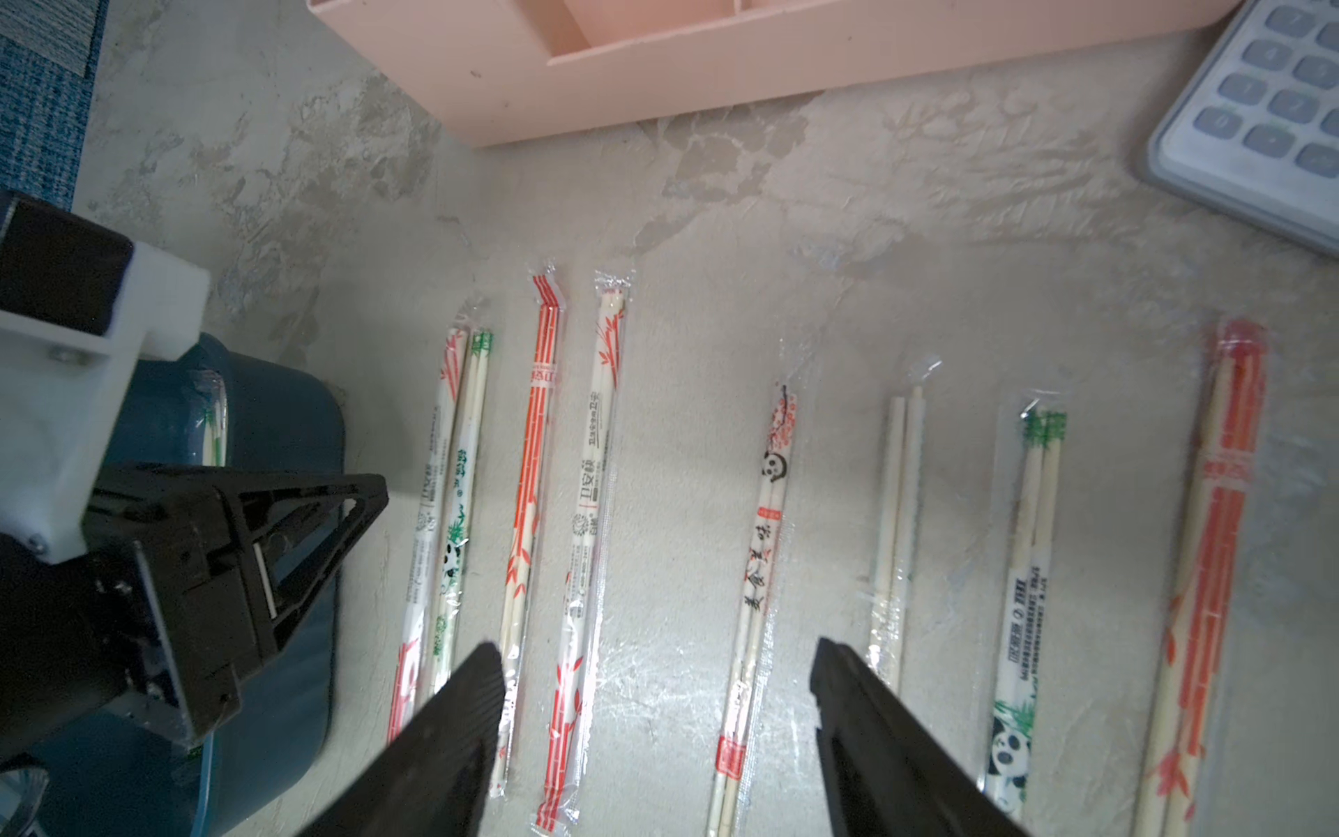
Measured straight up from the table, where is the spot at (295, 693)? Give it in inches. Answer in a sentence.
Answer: Its height is 0.9 in.
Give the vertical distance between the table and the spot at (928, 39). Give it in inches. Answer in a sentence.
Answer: It's 0.8 in up.
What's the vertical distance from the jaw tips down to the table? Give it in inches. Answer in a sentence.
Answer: I'd estimate 4.5 in.
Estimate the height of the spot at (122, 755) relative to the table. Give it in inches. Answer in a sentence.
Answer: It's 1.1 in up.
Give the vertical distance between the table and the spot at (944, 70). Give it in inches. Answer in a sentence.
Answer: Its height is 0.0 in.
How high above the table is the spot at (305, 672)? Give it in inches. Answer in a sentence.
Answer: Its height is 0.7 in.
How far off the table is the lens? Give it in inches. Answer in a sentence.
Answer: It's 8.2 in up.
